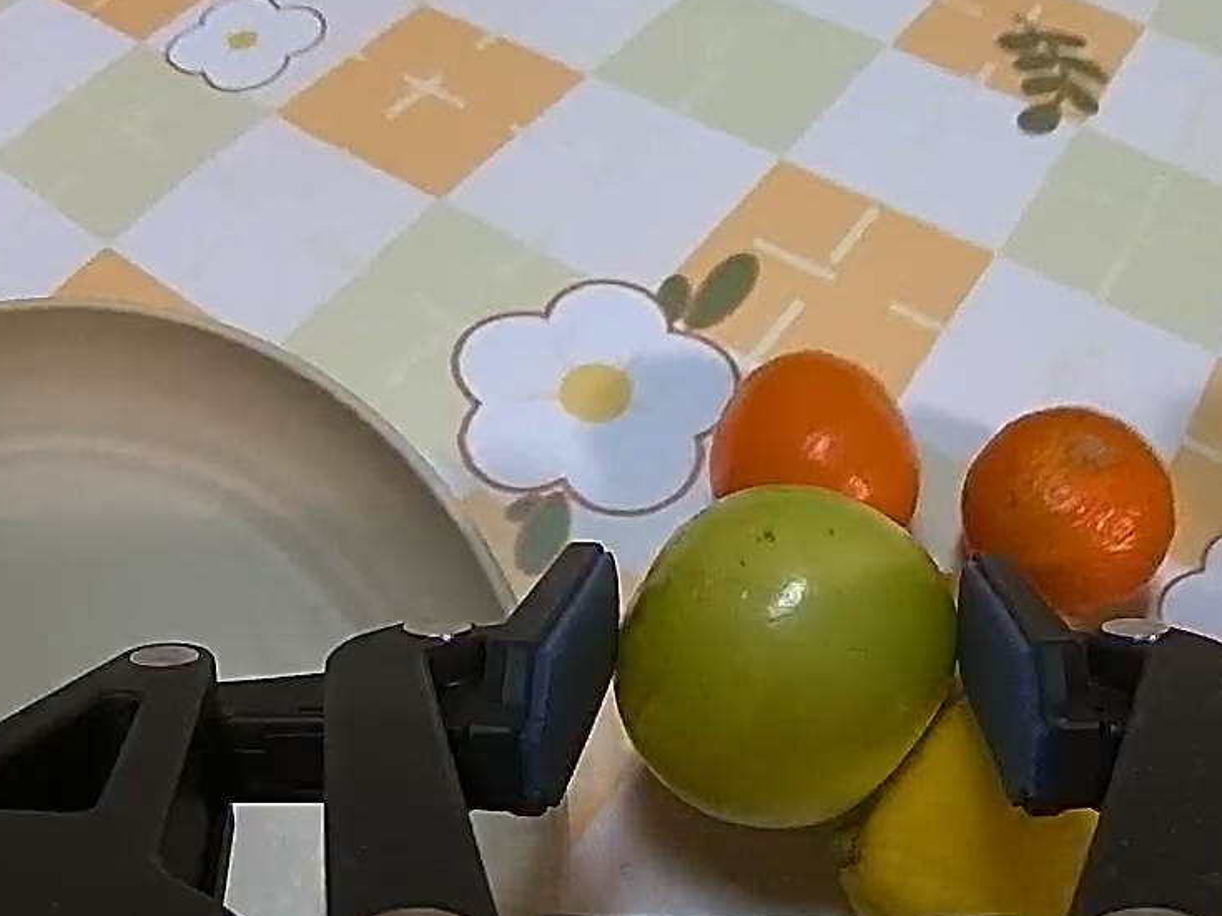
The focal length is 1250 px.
How wide does the hand have to open to take the green apple at (x=783, y=669)? [centimetres] Just the number. Answer: 4.0
From where this photo was taken, how far away is the yellow fruit at (x=940, y=848)? [centimetres] Just the number. Answer: 14.4
